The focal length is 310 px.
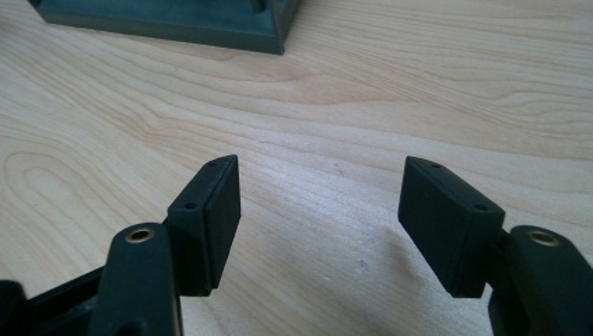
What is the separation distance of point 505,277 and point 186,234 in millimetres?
71

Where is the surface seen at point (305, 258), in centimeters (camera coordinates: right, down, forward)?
(0.4, 3.5, 11.6)

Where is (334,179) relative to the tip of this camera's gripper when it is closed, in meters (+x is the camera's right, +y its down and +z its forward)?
(0.008, -0.001, 0.021)

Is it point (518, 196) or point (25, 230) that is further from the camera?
point (25, 230)

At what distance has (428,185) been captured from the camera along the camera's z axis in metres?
0.085

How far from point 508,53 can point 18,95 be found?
12.00 inches

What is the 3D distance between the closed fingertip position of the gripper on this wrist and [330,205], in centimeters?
1.8

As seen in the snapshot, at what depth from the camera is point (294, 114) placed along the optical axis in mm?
159

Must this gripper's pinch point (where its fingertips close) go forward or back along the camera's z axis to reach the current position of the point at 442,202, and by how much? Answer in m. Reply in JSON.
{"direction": "back", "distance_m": 0.034}

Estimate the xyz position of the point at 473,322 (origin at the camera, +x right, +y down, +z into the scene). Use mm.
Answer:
(57, 50, 97)

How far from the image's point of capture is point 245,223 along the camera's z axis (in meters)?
0.128

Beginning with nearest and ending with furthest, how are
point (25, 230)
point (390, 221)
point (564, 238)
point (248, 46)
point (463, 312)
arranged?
point (564, 238), point (463, 312), point (390, 221), point (25, 230), point (248, 46)

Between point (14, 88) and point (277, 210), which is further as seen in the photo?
point (14, 88)

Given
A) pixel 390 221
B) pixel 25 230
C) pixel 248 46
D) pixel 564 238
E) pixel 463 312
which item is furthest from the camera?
pixel 248 46

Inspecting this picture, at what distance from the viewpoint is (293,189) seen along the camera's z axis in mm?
134

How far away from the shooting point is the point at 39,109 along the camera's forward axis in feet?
0.633

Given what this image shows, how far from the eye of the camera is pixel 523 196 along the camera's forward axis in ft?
0.387

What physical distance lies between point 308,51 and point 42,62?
0.201m

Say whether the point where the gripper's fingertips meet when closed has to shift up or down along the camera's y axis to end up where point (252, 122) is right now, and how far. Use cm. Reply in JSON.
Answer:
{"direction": "up", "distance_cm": 3.0}

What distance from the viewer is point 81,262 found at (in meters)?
0.129

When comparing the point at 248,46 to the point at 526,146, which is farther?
the point at 248,46

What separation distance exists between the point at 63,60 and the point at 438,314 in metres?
0.281

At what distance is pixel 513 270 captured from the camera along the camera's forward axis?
61 millimetres

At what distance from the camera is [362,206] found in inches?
4.92

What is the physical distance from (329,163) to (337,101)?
0.039m

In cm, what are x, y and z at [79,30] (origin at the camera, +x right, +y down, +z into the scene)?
(-17.7, -11.2, 24.6)
